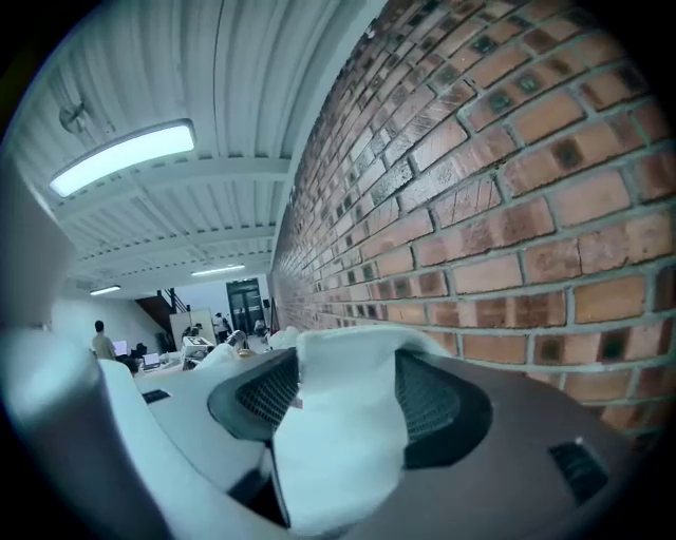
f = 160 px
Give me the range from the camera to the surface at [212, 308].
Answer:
Close to 468 centimeters.
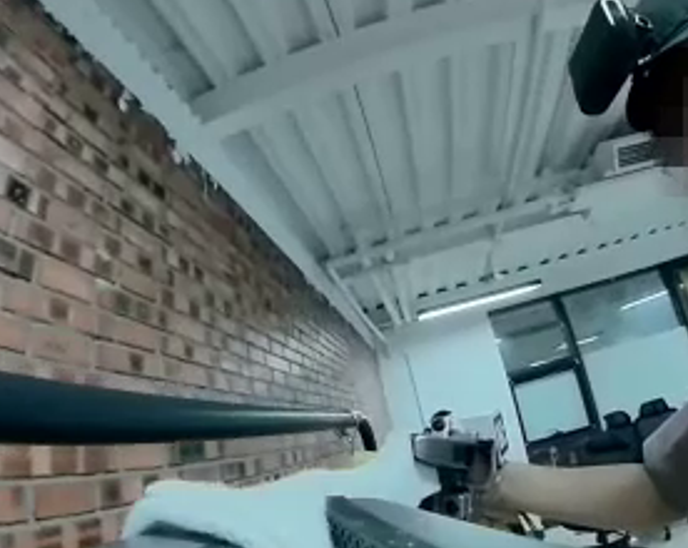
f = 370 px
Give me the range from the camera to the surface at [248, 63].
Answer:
Close to 143 centimeters.
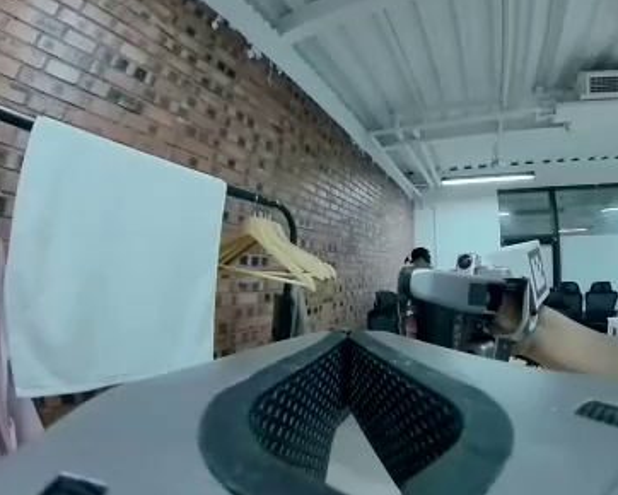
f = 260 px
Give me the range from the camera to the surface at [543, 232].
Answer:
Close to 303 centimeters.
